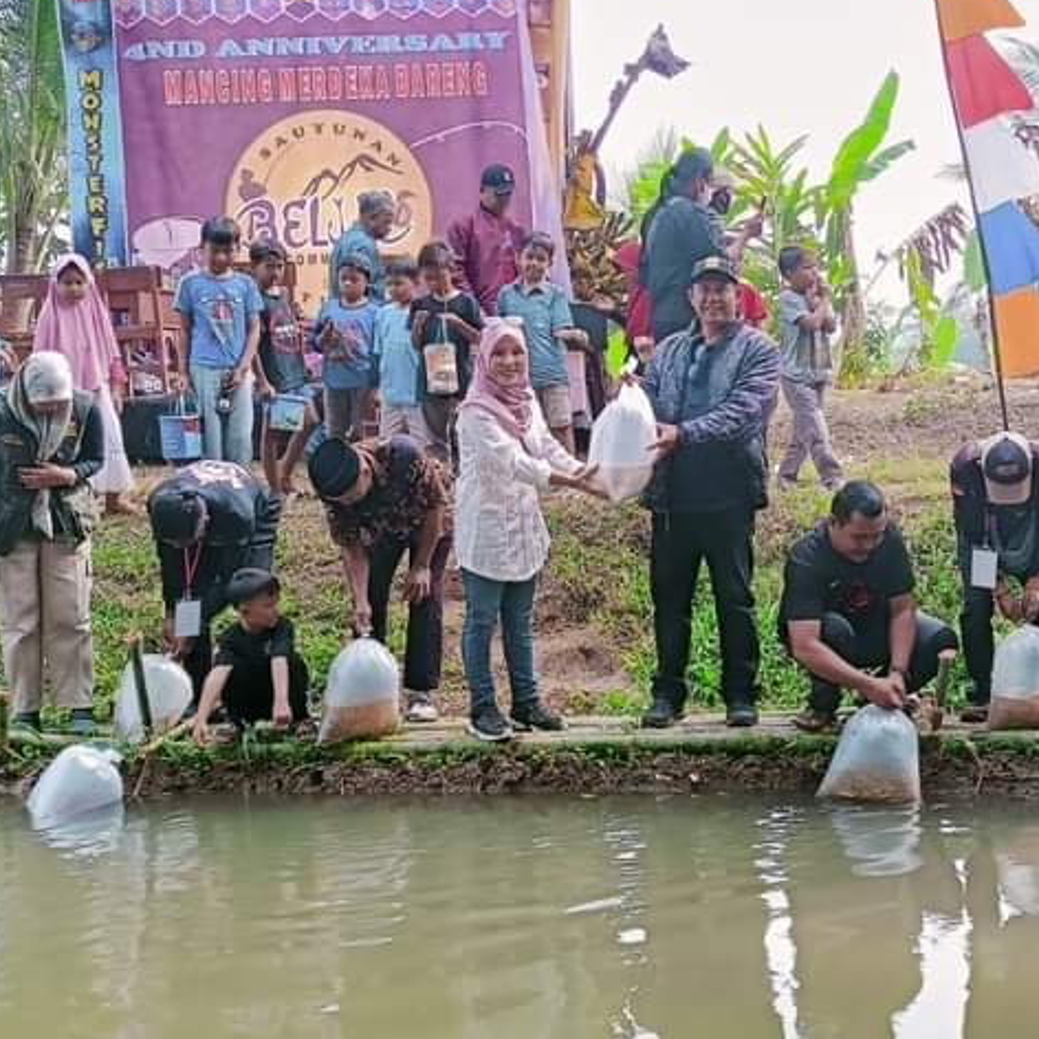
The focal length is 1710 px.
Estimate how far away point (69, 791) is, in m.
6.121
